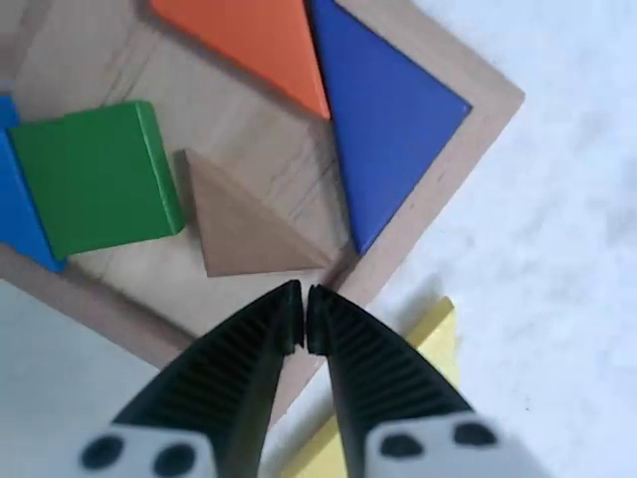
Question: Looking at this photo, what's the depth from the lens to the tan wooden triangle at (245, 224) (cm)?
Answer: 12.4cm.

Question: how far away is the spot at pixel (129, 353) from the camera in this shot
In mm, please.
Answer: 143mm.

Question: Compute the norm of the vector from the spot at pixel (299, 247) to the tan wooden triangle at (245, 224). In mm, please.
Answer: 16mm.

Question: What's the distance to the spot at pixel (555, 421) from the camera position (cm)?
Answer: 14.6cm.

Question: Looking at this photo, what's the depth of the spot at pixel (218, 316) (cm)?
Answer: 13.7cm.

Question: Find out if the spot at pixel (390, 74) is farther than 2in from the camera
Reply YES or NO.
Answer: YES.

